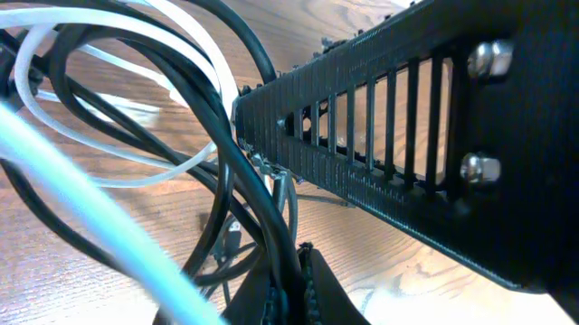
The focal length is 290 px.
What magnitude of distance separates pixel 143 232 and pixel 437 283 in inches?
20.09

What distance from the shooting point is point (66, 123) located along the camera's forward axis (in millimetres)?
237

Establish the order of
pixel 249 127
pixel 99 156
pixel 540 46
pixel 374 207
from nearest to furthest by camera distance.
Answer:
pixel 540 46, pixel 374 207, pixel 249 127, pixel 99 156

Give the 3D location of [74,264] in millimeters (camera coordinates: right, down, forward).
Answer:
(-168, 79, 225)

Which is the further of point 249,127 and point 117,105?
point 117,105

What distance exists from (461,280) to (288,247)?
2.154ft

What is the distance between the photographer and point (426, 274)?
51.9 cm

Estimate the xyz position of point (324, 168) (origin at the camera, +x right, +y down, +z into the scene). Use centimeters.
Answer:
(0.8, 0.1, 7.7)

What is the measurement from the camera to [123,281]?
9.49 inches

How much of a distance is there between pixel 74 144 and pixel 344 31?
435 mm

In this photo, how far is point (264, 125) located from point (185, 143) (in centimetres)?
23.0

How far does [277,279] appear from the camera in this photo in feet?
0.25

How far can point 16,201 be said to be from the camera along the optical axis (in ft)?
0.69

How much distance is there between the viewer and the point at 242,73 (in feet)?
1.17

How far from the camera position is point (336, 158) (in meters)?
0.07

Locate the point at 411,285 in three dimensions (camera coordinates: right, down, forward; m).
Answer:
(0.198, 0.205, 0.485)

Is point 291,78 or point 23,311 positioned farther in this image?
point 23,311

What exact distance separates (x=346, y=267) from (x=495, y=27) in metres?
0.39

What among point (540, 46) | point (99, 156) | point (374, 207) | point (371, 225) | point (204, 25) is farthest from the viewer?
point (371, 225)

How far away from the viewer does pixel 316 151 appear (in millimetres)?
78

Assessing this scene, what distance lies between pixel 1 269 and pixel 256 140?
23.2 cm

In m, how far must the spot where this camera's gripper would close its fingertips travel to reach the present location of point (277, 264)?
0.02

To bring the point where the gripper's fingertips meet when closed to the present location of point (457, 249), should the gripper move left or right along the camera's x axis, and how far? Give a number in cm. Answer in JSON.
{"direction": "right", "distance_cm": 3.4}

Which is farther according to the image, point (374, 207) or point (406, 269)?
point (406, 269)

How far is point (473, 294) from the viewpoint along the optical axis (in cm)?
61.4

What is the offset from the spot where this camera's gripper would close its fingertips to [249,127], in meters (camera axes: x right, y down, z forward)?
(-0.012, -0.045, -0.003)

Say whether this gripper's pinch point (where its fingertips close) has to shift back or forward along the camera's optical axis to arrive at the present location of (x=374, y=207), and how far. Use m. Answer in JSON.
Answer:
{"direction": "back", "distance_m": 0.026}
